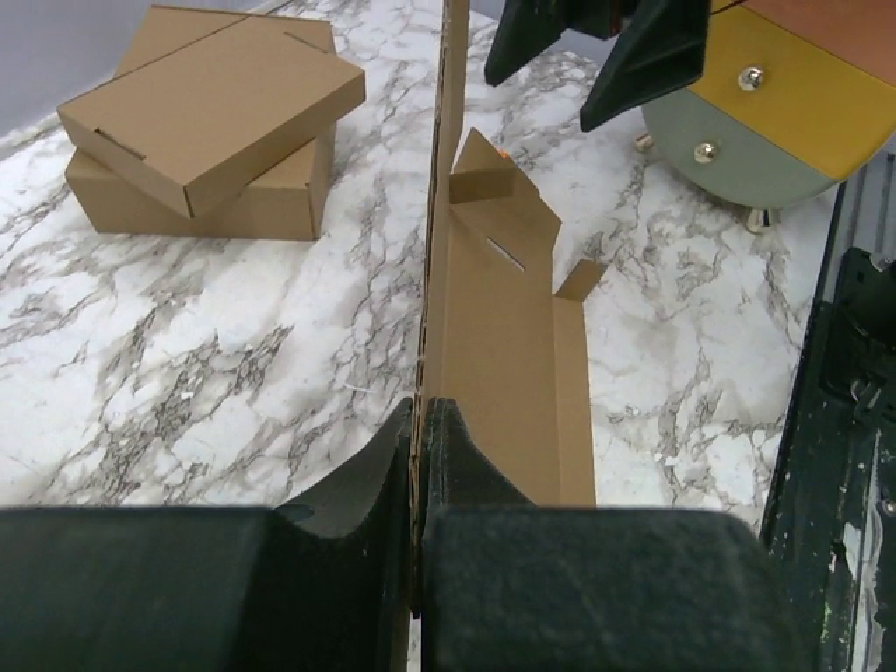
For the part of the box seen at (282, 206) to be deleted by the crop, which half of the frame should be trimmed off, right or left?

left

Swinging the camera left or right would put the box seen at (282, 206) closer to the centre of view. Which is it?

left

